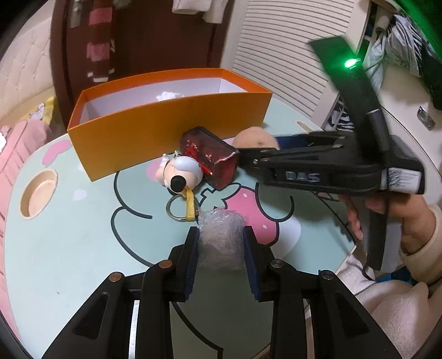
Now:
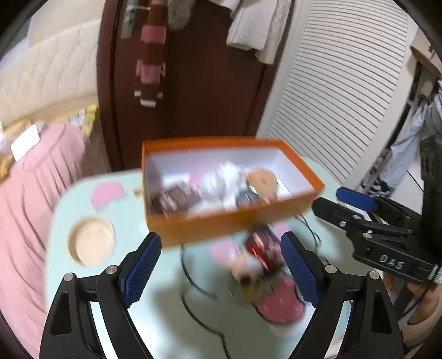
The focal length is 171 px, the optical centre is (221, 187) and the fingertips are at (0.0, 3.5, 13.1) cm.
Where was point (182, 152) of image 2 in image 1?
[119, 90]
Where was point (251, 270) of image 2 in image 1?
[183, 169]
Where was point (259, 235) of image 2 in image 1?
[193, 135]
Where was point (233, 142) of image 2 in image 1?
[173, 73]
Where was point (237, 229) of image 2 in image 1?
[173, 142]
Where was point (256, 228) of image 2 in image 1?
[190, 130]
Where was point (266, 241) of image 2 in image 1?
[201, 138]
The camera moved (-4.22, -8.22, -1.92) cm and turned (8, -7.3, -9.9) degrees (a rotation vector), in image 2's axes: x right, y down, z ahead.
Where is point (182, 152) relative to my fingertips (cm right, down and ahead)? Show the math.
In image 1: (119, 90)
Lens distortion: too large to triangulate
Depth by eye ≈ 24.0 cm
Right of the camera ≈ -5.7 cm
Down from the camera ≈ -5.1 cm
From the fingertips = (right, down, depth) − fingertips = (-5.7, -5.1, 24.0) − (0.0, 3.5, 13.1) = (-5.7, -8.6, 10.9) cm
Between the fingers? no
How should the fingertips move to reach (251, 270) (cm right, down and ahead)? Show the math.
In image 1: (183, 169)
Lens distortion: too large to triangulate
Depth by eye ≈ 15.4 cm
Right of the camera ≈ 3.0 cm
Down from the camera ≈ 8.3 cm
From the fingertips = (right, down, depth) − fingertips = (3.0, 8.3, 15.4) − (0.0, 3.5, 13.1) = (3.0, 4.8, 2.3) cm
Between the fingers? no
